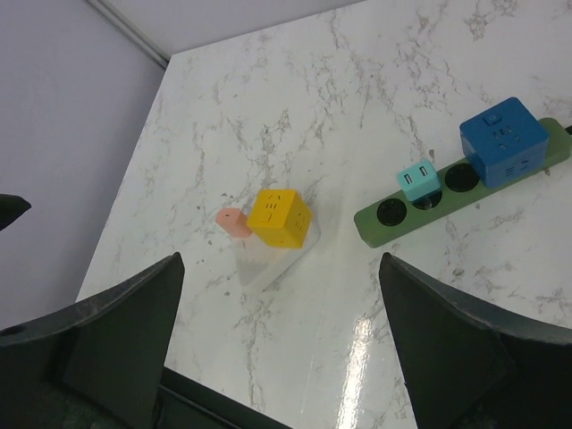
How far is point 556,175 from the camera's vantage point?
1.262 feet

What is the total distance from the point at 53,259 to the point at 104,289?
0.528 feet

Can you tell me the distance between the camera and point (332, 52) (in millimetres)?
628

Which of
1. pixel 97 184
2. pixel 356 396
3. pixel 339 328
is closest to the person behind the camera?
pixel 356 396

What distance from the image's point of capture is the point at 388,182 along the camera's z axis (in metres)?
0.485

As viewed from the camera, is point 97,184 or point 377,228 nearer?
point 377,228

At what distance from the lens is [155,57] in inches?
36.60

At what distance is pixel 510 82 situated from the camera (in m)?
0.446

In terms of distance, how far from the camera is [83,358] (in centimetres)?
7.8

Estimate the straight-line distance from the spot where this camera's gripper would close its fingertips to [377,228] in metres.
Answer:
0.314

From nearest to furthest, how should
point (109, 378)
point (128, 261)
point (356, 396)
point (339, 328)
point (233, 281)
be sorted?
point (109, 378) → point (356, 396) → point (339, 328) → point (233, 281) → point (128, 261)

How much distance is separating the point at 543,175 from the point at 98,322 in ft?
1.516

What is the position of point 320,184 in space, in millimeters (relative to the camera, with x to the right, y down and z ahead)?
(56, -47, 542)

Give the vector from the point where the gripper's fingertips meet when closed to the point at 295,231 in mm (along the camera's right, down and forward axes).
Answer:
(16, 0, 310)

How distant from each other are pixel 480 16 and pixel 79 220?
885mm

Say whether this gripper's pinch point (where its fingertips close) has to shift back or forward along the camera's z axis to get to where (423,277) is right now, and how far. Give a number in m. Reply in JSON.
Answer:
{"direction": "back", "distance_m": 0.036}

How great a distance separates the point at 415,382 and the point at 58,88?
90.3 cm

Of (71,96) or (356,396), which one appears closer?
(356,396)

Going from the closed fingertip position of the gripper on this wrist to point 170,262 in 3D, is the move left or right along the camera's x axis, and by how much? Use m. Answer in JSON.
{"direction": "left", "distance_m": 0.043}

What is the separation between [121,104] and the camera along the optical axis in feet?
2.896

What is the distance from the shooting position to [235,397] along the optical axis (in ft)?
1.610

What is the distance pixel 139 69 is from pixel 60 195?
385mm

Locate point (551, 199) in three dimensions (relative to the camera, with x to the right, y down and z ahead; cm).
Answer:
(29.3, -1.7, 37.9)

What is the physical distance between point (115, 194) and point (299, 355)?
0.665 metres

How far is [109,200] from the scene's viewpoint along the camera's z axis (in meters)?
0.878

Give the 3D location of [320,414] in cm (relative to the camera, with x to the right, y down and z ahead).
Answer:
(4.4, 24.4, 42.5)

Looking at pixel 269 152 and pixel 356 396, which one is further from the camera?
pixel 269 152
